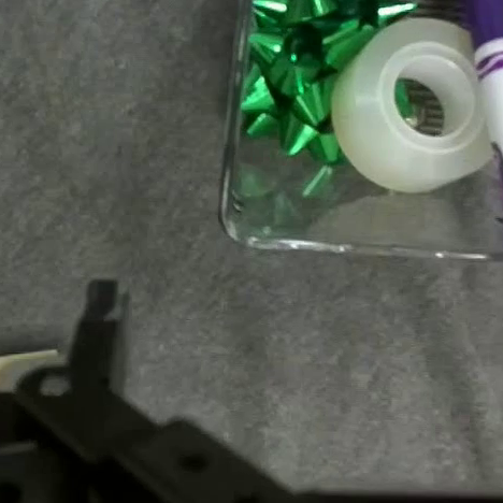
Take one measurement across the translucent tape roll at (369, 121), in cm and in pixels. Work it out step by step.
Real size ≈ 5.4 cm
Edges: (390, 25), (424, 193)
Apparent size = √((424 - 390)² + (193 - 25)²) = 171 px
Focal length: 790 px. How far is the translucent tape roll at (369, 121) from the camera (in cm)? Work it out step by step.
Depth = focal length × real size / apparent size = 790 × 5.4 / 171 = 24.9 cm
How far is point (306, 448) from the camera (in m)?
0.34
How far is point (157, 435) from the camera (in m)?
0.10
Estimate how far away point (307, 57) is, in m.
0.26
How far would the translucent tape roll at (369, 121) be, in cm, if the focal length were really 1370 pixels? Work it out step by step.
Depth = focal length × real size / apparent size = 1370 × 5.4 / 171 = 43.3 cm
